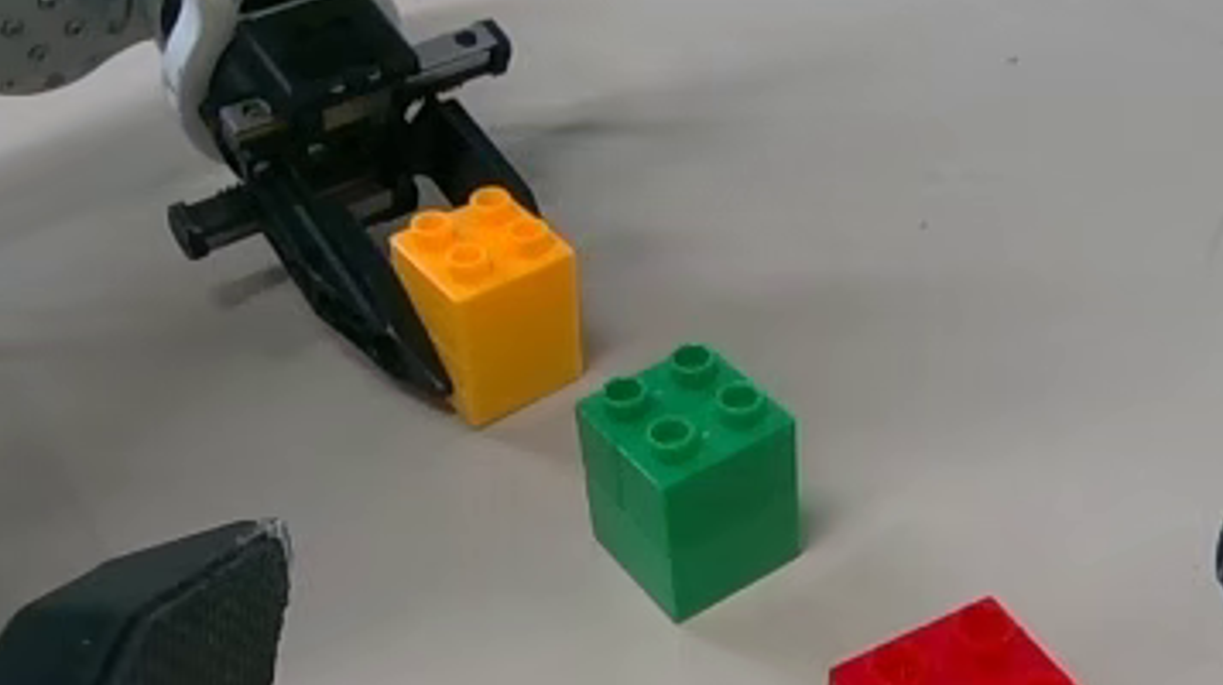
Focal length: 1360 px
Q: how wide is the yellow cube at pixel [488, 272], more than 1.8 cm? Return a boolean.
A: True
